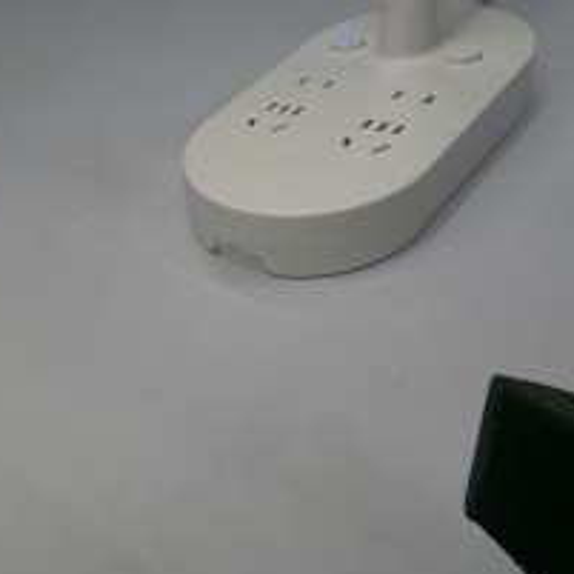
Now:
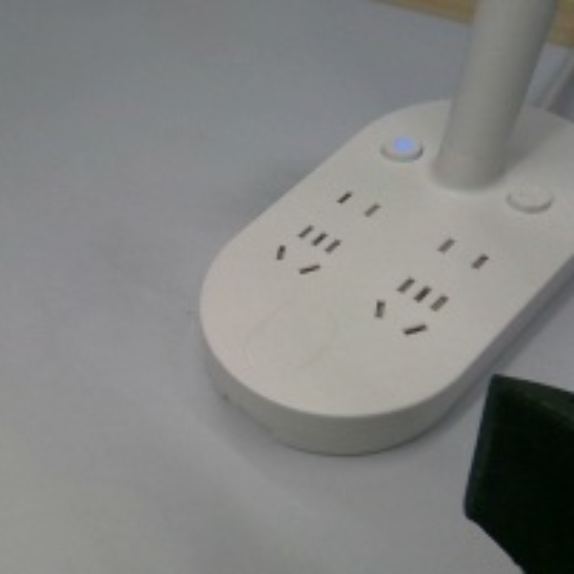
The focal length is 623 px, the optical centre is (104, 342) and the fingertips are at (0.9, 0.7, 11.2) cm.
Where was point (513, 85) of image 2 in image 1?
out of view
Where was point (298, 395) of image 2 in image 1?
[284, 205]
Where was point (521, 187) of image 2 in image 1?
[454, 48]
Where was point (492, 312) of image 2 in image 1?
[446, 128]
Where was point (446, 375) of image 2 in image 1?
[416, 170]
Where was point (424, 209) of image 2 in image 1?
[373, 76]
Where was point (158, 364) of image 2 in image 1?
[148, 241]
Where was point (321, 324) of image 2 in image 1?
[296, 158]
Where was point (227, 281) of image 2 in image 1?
[206, 145]
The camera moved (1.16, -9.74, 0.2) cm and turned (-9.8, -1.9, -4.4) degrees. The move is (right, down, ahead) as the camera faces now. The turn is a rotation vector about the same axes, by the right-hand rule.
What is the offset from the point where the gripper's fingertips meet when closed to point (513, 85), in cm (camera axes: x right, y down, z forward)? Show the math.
Same point in image 1: out of view, so can't triangulate
Depth ~ 20.3 cm
Right of the camera ~ 13.5 cm
Down from the camera ~ -8.5 cm
Offset = (right, down, depth) - fingertips = (13.5, -8.5, 20.3) - (0.9, 0.7, 11.2) = (12.6, -9.2, 9.1) cm
If I closed now, would that point be between the fingertips? no
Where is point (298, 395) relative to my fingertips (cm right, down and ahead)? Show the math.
Same point in image 1: (284, 205)
Lens distortion: small
Corrected for the turn = (284, 205) rotated by (9.8, 1.9, 4.4) degrees = (332, 102)
Parallax in y = 102 - 395 = -293 px
Pixels from centre = 102 - 342 = -240 px
Depth = (focal length * move down - pixels from centre * move ahead) / parallax = (623 * (-9.74) - (-240) * 0.2) / (-293) = (-6068.02 - (-48)) / (-293) = -6020.02 / (-293) = 20.5 cm
Right of the camera = (x - centre x) * depth / focal length = (298 - 104) * 20.5 / 623 = 6.4 cm
Down from the camera = (y - centre y) * depth / focal length = (395 - 342) * 20.5 / 623 = 1.7 cm
Offset = (right, down, depth) - fingertips = (6.4, 1.7, 20.5) - (0.9, 0.7, 11.2) = (5.5, 1.0, 9.3) cm
If I closed now, would that point be between the fingertips? no
